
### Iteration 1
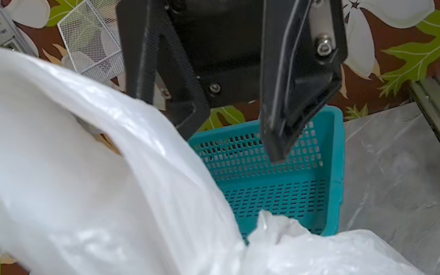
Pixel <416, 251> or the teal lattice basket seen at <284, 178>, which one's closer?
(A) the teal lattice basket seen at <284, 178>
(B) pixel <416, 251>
B

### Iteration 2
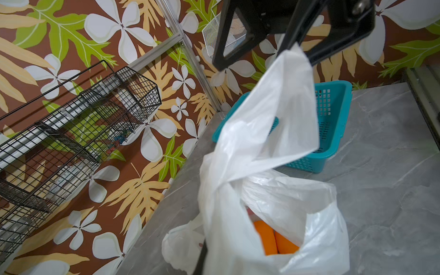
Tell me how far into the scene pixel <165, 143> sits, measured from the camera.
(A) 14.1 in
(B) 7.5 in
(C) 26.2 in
C
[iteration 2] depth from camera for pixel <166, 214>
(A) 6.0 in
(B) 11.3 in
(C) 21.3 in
C
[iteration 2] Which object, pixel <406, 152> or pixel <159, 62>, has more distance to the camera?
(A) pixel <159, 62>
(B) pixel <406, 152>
A
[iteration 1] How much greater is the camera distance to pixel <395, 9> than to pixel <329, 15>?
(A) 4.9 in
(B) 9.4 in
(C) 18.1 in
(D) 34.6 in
C
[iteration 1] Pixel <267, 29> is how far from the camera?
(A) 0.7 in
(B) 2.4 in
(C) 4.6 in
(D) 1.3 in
C
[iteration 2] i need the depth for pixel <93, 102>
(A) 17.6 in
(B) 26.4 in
A
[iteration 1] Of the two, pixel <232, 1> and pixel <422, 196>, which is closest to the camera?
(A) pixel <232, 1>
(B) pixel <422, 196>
A
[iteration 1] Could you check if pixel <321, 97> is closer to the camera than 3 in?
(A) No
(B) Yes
A
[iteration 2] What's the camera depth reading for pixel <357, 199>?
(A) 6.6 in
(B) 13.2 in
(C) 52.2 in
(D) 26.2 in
B
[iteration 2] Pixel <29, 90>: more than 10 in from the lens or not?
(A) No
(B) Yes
B
